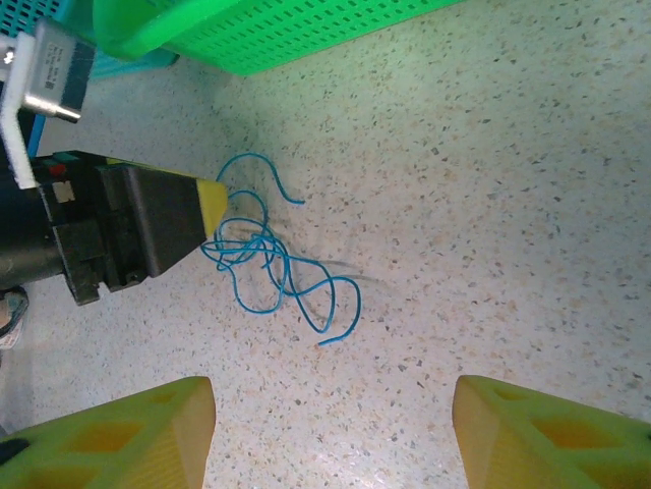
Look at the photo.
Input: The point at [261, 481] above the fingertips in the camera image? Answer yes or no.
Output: No.
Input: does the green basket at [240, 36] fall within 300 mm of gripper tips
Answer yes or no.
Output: Yes.
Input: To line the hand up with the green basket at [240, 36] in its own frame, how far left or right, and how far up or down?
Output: Left 53 mm, up 81 mm.
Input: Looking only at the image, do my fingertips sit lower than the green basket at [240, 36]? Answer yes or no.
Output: Yes.
